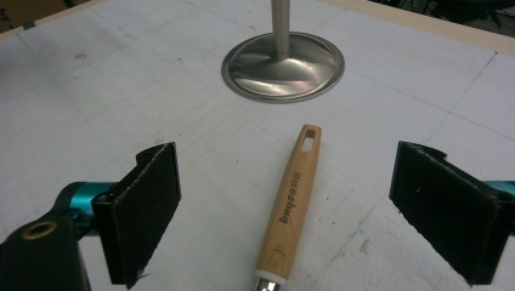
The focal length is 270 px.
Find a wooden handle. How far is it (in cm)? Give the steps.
Position in the image: (294, 194)
Endpoints: (276, 198), (306, 207)
Apparent size = √((306 − 276)² + (207 − 198)²) = 31 px
Physical size ≈ 2.1 cm
Distance from the camera = focal length × physical size / apparent size = 270 × 2.1 / 31 = 18.3 cm
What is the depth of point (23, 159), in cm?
25.8
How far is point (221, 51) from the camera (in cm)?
35.4
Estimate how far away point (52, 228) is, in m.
0.06
